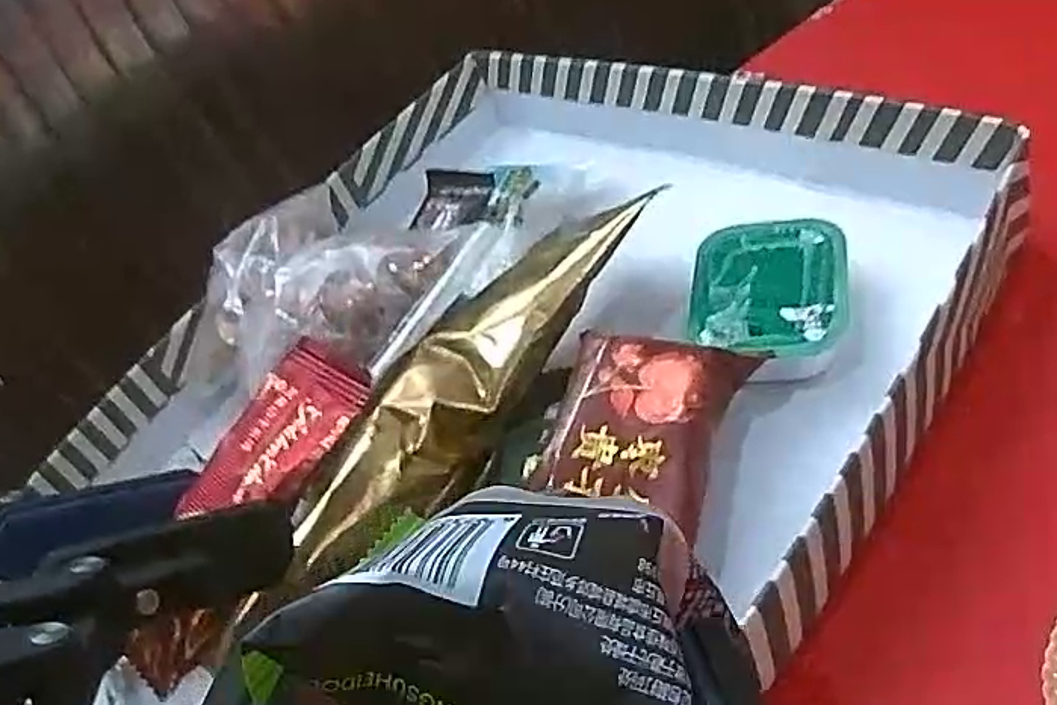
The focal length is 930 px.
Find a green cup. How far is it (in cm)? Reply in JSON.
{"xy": [773, 303], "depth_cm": 23.4}
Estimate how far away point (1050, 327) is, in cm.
21.6
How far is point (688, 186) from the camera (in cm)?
30.5
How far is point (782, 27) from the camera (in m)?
0.653
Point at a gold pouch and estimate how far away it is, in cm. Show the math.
Location: (478, 371)
Opposite edges: (407, 347), (516, 421)
Size in pixels = √((516 - 407)² + (421 - 347)²) = 132 px
Actual size ≈ 3.4 cm
Distance from the camera = focal length × actual size / size in pixels = 930 × 3.4 / 132 = 24.0 cm
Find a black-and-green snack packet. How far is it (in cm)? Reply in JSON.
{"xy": [508, 643], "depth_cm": 9.7}
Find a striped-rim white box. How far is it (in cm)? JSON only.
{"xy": [947, 356], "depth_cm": 20.2}
